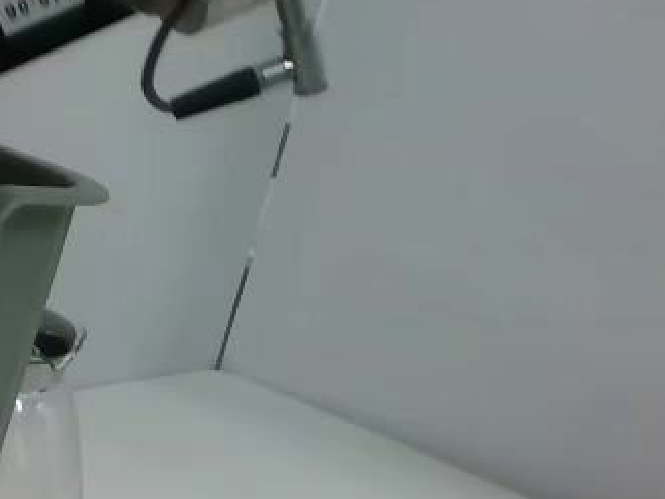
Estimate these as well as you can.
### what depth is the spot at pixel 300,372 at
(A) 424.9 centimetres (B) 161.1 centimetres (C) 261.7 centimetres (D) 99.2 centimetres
(D) 99.2 centimetres

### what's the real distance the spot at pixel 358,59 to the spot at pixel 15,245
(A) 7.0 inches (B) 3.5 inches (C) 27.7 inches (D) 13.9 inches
(C) 27.7 inches

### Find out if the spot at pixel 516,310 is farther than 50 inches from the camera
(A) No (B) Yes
(A) No

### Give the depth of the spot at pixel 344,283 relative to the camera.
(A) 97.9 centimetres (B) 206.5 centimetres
(A) 97.9 centimetres

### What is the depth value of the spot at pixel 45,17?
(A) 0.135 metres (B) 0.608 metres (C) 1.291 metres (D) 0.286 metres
(D) 0.286 metres

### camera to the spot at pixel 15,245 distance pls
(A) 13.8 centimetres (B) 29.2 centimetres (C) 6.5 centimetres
(B) 29.2 centimetres

